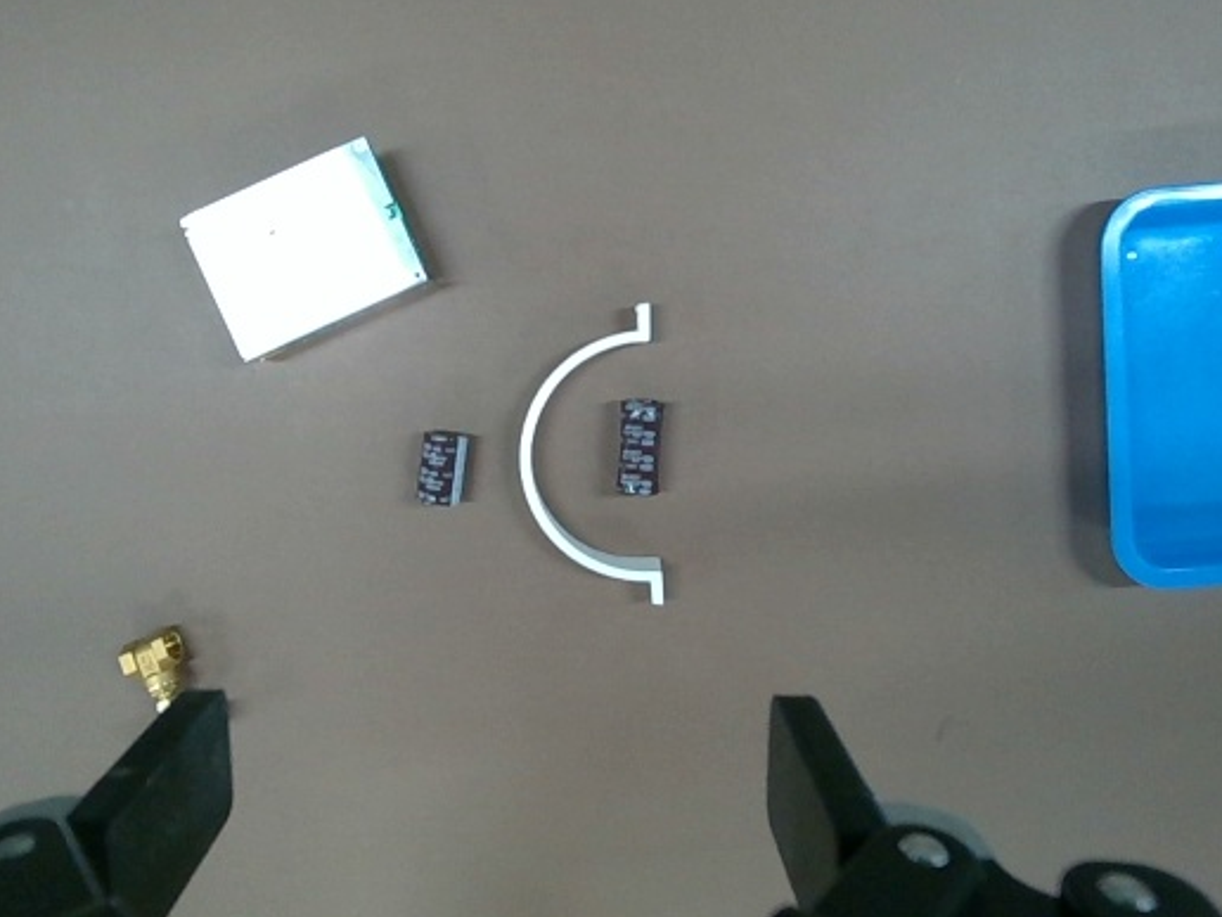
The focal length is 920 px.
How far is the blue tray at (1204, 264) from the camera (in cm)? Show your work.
Real size ~ 26.1 cm
Opposite edges: (1204, 186), (1204, 584)
Size in the image = 584 - 186 = 398 px
Distance from the camera = focal length * real size / size in the image = 920 * 26.1 / 398 = 60.3 cm
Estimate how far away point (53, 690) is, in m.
0.640
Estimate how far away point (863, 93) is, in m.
0.609
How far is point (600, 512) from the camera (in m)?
0.631
